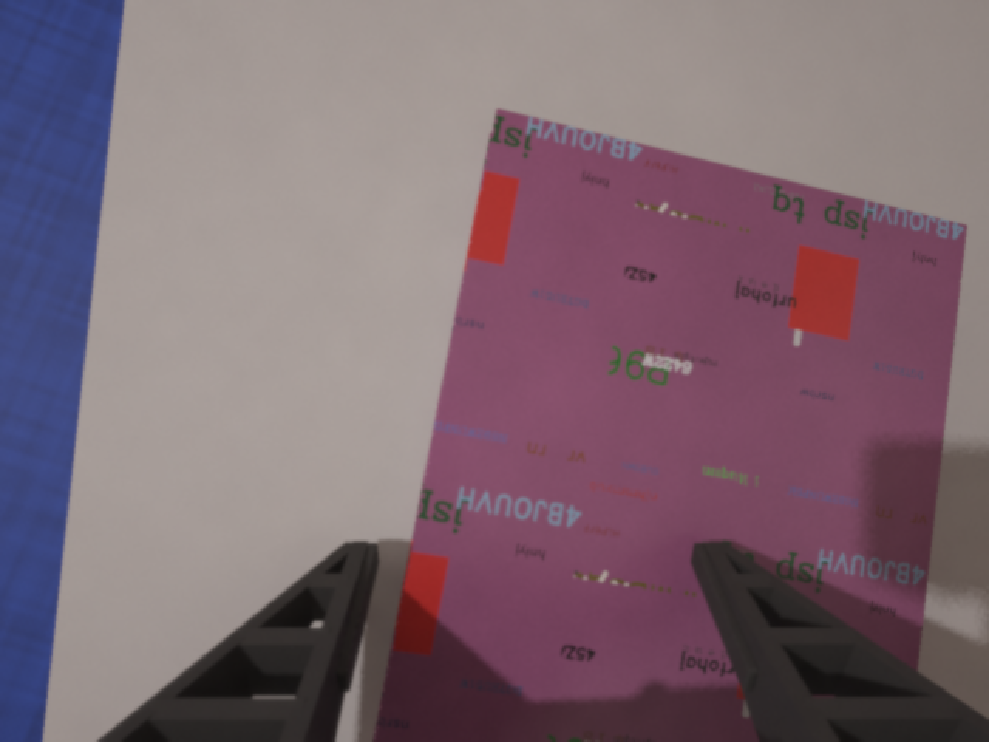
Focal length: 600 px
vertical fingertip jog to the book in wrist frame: 2.1 centimetres up
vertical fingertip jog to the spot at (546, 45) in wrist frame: 10.0 centimetres up
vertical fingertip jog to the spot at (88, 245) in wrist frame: 5.8 centimetres up
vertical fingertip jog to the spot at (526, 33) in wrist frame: 10.3 centimetres up
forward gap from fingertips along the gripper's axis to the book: 1.5 centimetres
